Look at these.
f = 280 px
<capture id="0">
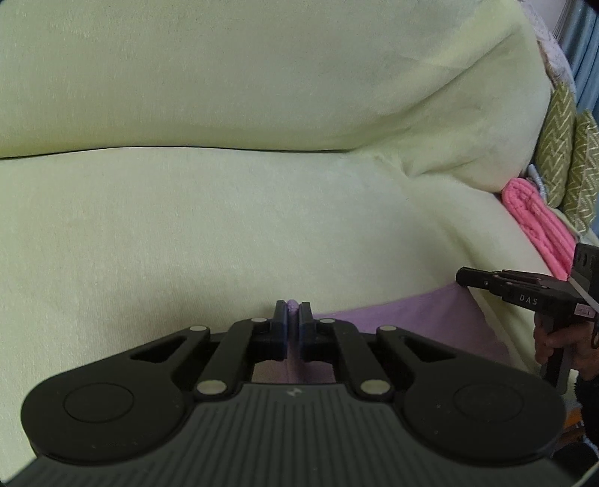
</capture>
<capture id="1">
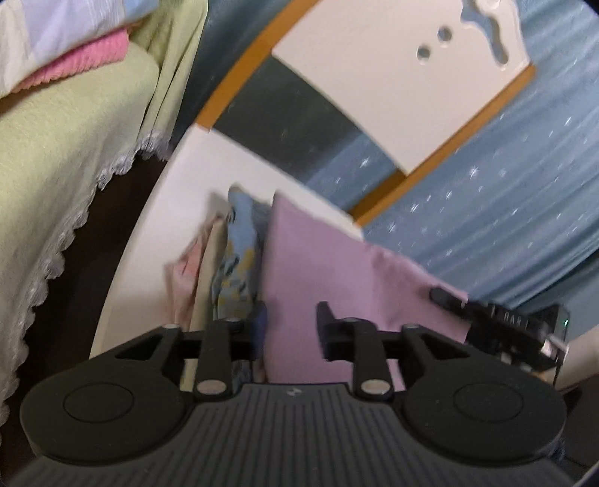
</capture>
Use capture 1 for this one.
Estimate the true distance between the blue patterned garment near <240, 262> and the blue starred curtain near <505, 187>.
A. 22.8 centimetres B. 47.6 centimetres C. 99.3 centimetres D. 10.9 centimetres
C. 99.3 centimetres
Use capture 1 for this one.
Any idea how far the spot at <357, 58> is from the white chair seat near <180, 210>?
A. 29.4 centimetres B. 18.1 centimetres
A. 29.4 centimetres
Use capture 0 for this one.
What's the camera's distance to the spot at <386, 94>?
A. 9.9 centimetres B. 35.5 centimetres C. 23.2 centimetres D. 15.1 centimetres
B. 35.5 centimetres
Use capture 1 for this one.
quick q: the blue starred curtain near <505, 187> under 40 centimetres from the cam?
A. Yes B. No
B. No
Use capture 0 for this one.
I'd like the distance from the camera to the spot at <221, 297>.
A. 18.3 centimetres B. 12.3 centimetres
A. 18.3 centimetres
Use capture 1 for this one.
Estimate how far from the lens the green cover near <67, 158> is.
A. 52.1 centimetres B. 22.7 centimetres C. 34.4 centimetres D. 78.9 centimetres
B. 22.7 centimetres
